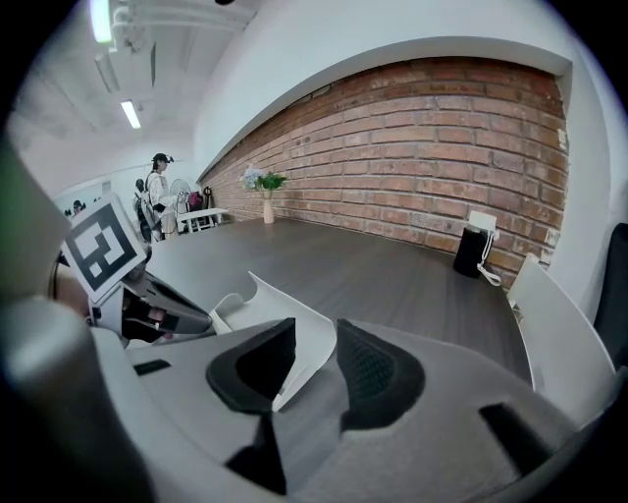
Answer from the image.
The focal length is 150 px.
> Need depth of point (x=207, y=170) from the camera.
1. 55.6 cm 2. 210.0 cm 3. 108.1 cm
2.
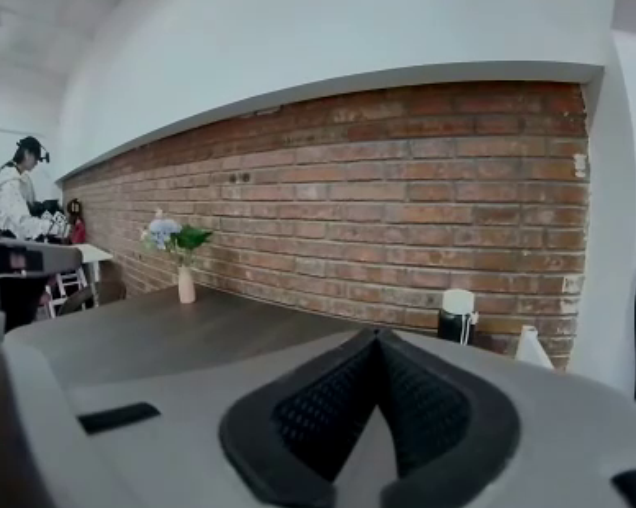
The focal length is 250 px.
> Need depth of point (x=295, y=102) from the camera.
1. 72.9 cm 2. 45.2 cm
1.
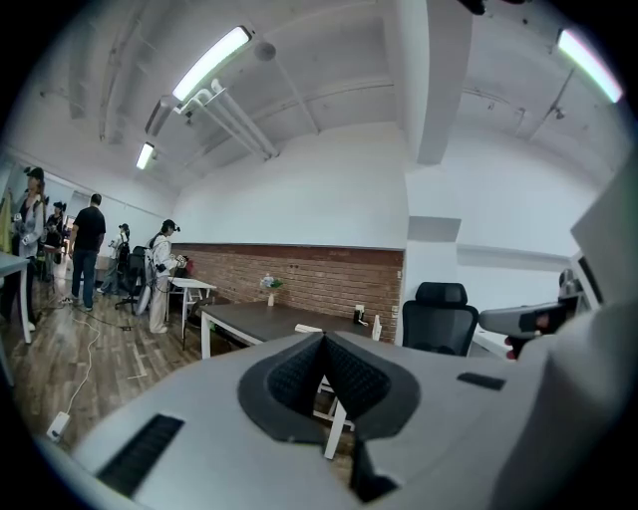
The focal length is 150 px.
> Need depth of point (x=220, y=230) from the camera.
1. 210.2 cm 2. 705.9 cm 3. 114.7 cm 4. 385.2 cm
1.
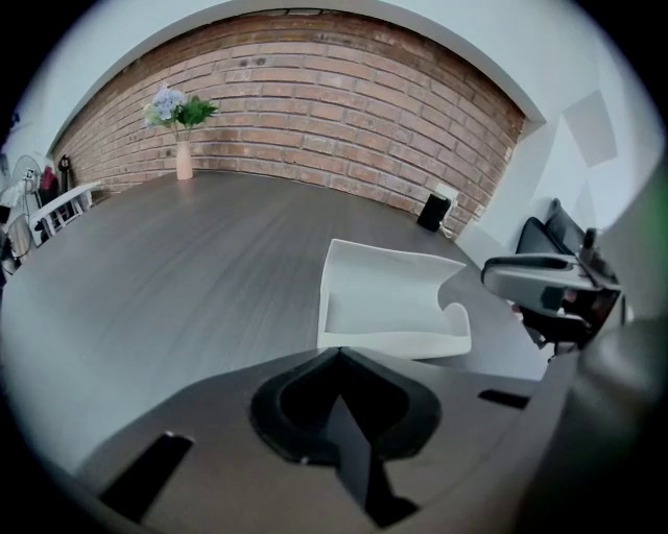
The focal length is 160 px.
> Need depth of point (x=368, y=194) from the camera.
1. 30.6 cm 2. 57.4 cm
2.
